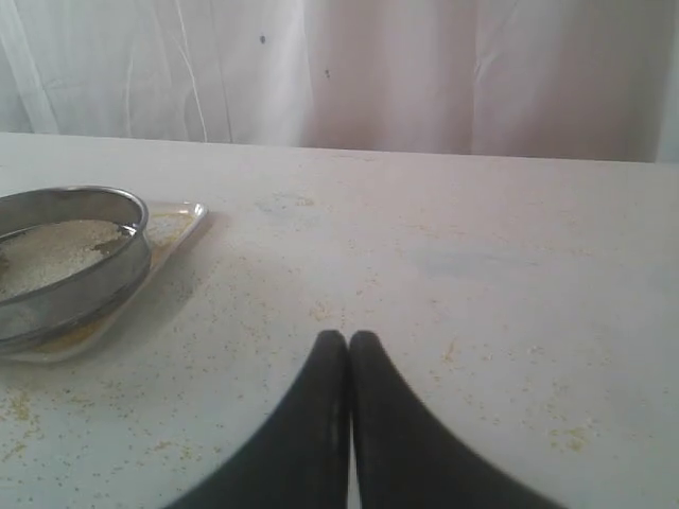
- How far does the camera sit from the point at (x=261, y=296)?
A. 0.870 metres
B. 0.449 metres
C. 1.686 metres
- B
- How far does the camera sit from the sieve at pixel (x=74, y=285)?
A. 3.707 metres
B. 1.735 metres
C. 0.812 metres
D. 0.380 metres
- D
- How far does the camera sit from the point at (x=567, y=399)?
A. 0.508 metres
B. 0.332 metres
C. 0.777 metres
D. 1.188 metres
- B
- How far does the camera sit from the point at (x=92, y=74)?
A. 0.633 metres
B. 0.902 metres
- B
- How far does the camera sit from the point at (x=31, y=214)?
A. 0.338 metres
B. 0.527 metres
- B
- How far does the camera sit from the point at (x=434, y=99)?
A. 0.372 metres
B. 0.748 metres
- B
